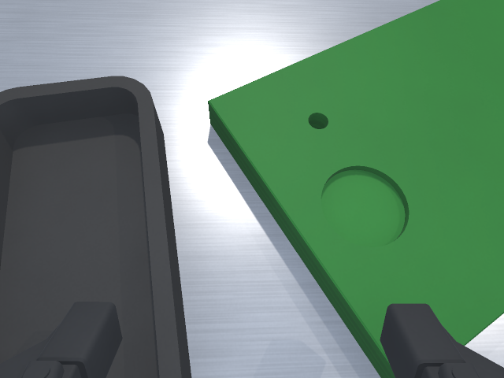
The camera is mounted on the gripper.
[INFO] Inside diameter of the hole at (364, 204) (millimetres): 31
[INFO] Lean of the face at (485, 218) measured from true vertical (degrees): 90
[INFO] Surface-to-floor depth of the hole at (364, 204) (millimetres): 3
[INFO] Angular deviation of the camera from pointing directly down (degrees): 26
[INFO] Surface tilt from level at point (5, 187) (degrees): 89
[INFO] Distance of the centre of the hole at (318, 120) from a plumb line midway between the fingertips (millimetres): 80
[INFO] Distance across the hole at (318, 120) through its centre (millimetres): 8
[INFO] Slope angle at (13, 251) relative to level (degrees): 0
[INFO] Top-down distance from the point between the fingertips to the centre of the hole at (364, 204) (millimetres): 57
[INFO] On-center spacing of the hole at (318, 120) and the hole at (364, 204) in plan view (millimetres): 38
